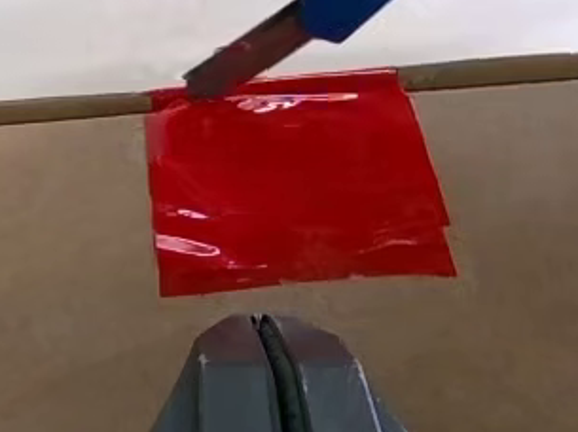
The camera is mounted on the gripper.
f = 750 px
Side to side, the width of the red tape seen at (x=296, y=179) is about 0.05 m.
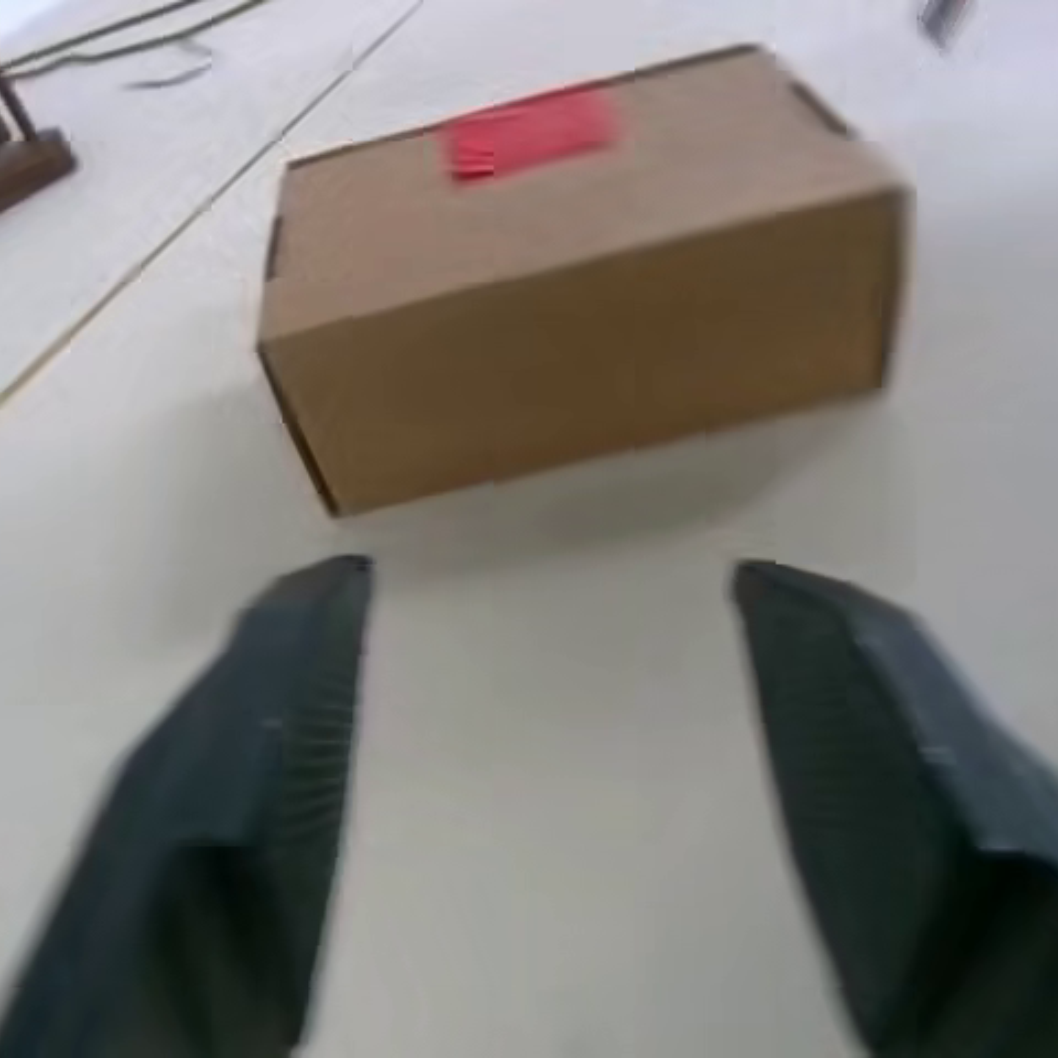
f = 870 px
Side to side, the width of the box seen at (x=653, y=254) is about 0.13 m.
